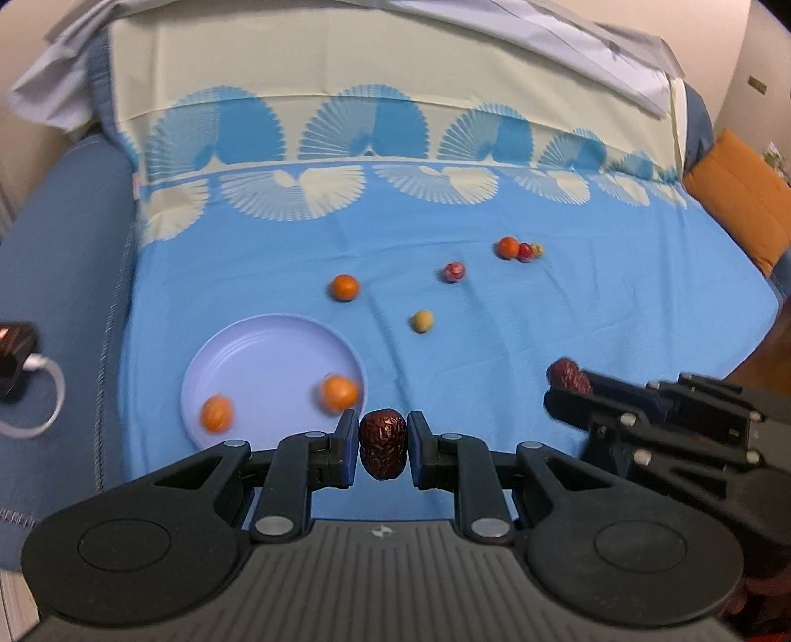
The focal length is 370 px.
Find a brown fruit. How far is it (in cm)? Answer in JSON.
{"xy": [383, 428], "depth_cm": 13.3}
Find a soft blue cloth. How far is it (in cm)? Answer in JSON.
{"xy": [633, 291], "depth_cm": 58.5}
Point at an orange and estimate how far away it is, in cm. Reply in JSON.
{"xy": [218, 409], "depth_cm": 33.8}
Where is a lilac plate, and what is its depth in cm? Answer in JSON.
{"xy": [270, 364], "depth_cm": 40.7}
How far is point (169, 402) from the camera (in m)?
0.357
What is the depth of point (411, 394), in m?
0.408
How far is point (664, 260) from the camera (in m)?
0.667
